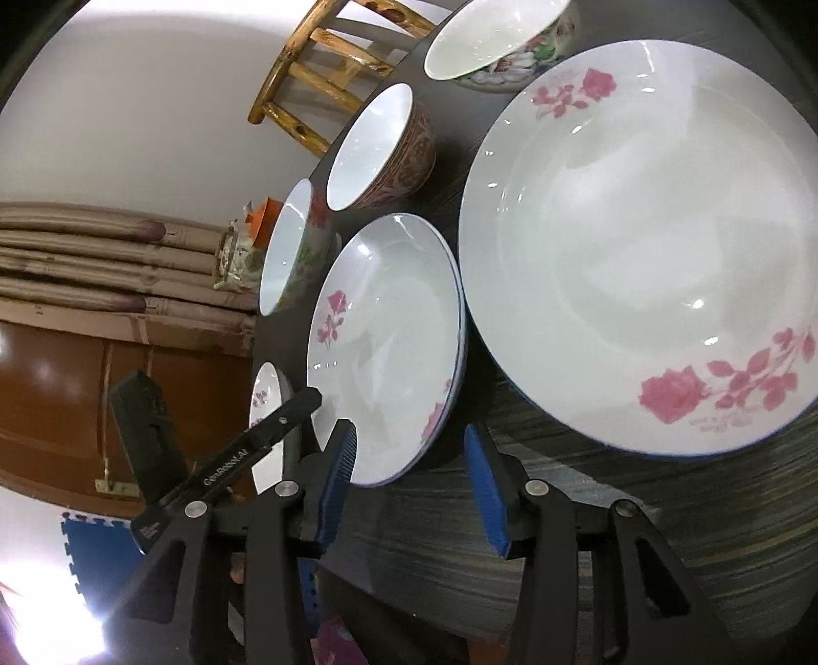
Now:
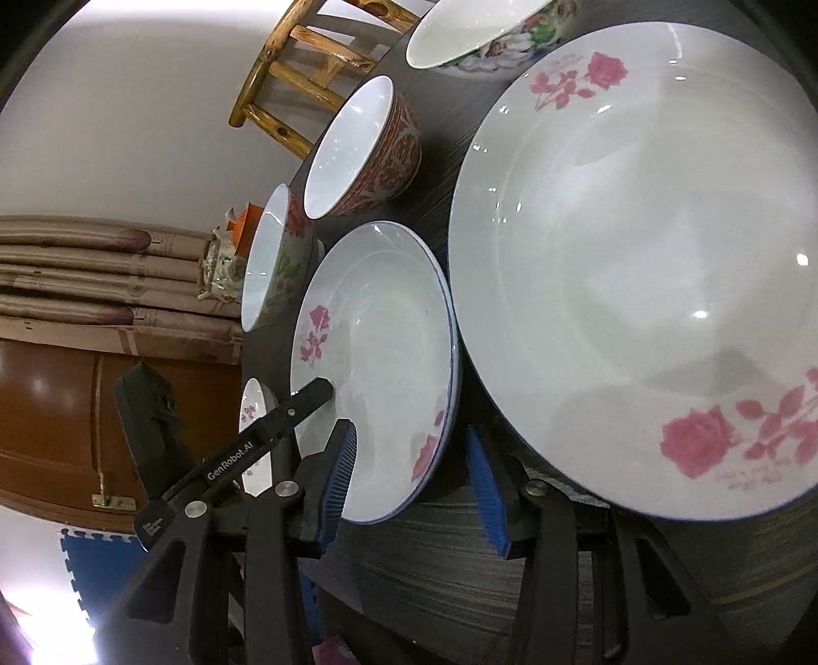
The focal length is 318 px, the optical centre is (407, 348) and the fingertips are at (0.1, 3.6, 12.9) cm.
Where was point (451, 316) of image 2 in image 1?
[463, 295]
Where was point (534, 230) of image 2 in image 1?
[533, 224]
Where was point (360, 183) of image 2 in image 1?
[381, 180]
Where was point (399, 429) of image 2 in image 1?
[410, 400]
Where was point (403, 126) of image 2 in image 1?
[420, 130]
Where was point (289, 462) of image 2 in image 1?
[300, 448]
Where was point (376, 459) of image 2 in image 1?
[388, 428]
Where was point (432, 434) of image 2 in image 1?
[440, 401]
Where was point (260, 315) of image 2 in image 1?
[280, 300]
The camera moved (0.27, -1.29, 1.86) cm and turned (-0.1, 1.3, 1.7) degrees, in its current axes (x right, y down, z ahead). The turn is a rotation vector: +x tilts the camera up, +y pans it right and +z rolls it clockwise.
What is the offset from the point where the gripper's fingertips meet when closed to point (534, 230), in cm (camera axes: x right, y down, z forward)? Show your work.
Match in image 1: (533, 224)
Lens distortion: too large to triangulate
Depth by eye ≈ 11.2 cm
Right of the camera ≈ 5.0 cm
Down from the camera ≈ -4.6 cm
From the fingertips = (right, down, depth) - fingertips = (5.0, -4.6, 11.2) - (0.1, 3.6, 12.9) = (4.9, -8.2, -1.7) cm
Between the fingers? no
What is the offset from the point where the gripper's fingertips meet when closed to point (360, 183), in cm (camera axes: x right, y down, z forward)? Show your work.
Match in image 1: (381, 180)
Lens distortion: too large to triangulate
Depth by eye ≈ 16.2 cm
Right of the camera ≈ -2.7 cm
Down from the camera ≈ -9.4 cm
From the fingertips = (right, down, depth) - fingertips = (-2.7, -9.4, 16.2) - (0.1, 3.6, 12.9) = (-2.8, -13.0, 3.3) cm
Between the fingers? no
